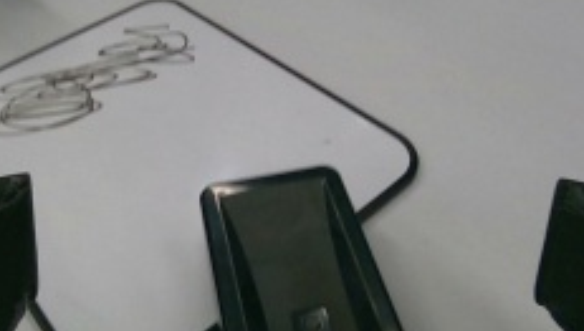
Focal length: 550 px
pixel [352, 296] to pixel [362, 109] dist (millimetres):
120
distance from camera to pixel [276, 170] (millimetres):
232
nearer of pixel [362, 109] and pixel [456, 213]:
pixel [456, 213]
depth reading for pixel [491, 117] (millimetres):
255
